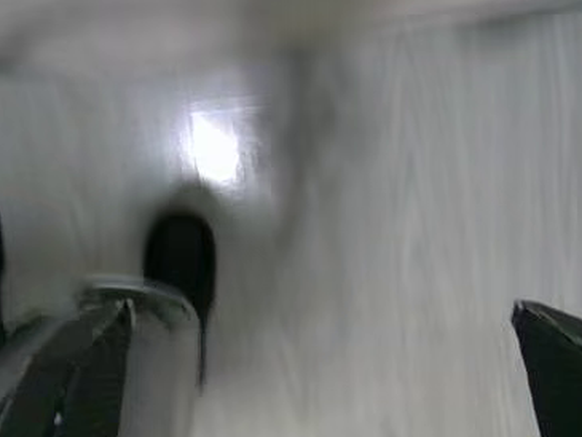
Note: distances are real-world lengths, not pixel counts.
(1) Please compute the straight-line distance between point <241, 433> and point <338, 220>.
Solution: approx 9.4 inches
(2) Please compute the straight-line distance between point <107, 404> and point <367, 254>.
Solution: approx 21.4 inches
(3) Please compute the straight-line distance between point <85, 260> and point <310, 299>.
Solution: approx 8.6 inches
